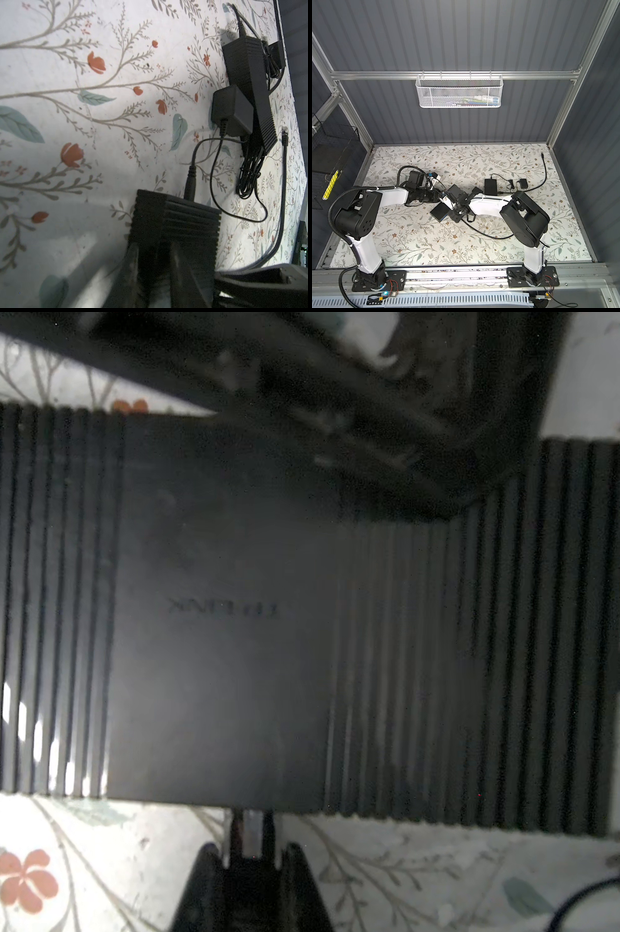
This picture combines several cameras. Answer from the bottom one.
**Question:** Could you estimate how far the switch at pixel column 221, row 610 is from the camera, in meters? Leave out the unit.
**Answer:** 0.08

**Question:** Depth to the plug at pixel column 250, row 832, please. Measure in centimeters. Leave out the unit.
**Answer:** 9

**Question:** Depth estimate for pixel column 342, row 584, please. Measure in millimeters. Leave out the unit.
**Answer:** 78

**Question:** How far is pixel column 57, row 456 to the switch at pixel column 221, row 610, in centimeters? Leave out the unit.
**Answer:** 4

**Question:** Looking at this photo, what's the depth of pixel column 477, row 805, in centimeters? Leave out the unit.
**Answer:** 8

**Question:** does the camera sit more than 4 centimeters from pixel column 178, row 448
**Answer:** yes

